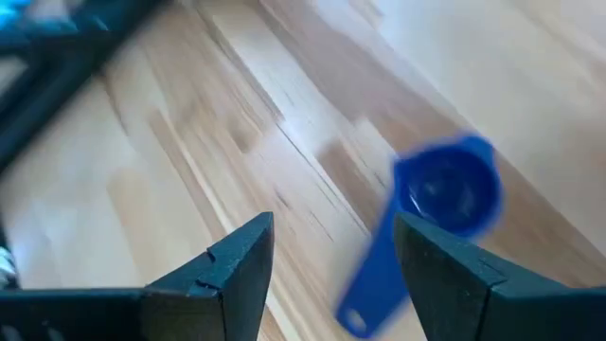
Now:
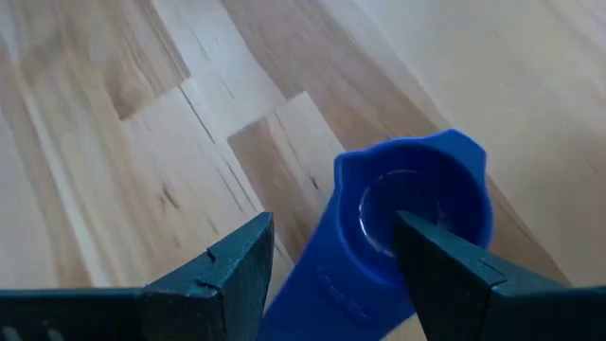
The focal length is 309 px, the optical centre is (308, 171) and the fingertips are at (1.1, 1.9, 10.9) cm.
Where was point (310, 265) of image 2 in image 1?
[384, 243]
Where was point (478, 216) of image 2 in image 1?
[493, 193]
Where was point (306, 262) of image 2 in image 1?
[381, 241]
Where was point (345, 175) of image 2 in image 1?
[400, 176]
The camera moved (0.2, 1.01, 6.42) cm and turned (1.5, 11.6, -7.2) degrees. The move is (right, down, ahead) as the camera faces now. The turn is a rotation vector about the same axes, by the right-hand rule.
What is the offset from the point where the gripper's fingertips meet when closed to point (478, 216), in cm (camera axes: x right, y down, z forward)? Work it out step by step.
Match in image 1: (493, 193)
Lens distortion: small
With the camera's turn undone = (493, 193) rotated by (-1.5, -11.6, 7.2) degrees = (413, 216)
Shift in x = 413 - 478 = -65 px
Pixels from centre = 413 - 308 = 105 px
Depth = (focal length * move right - pixels from centre * move ahead) / shift = (309 * 0.2 - 105 * 6.42) / (-65) = (61.8 - 674.1) / (-65) = -612.3 / (-65) = 9.4 cm
Right of the camera = (x - centre x) * depth / focal length = (478 - 308) * 9.4 / 309 = 5.2 cm
Down from the camera = (y - centre y) * depth / focal length = (216 - 171) * 9.4 / 309 = 1.4 cm
Offset = (right, down, depth) - fingertips = (5.2, 1.4, 9.4) - (1.1, 1.9, 10.9) = (4.1, -0.5, -1.5) cm
Would the fingertips close on that exact spot? maybe
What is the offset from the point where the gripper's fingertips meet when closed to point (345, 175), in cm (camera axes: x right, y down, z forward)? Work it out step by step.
Match in image 1: (400, 176)
Lens distortion: small
With the camera's turn undone = (400, 176) rotated by (-1.5, -11.6, 7.2) degrees = (333, 191)
Shift in y = 191 - 175 = 16 px
Pixels from centre = 191 - 171 = 20 px
Depth = (focal length * move down - pixels from centre * move ahead) / shift = (309 * 1.01 - 20 * 6.42) / 16 = (312.09 - 128.4) / 16 = 183.69 / 16 = 11.5 cm
Right of the camera = (x - centre x) * depth / focal length = (345 - 308) * 11.5 / 309 = 1.4 cm
Down from the camera = (y - centre y) * depth / focal length = (175 - 171) * 11.5 / 309 = 0.1 cm
Offset = (right, down, depth) - fingertips = (1.4, 0.1, 11.5) - (1.1, 1.9, 10.9) = (0.3, -1.8, 0.6) cm
Would the fingertips close on that exact spot? maybe
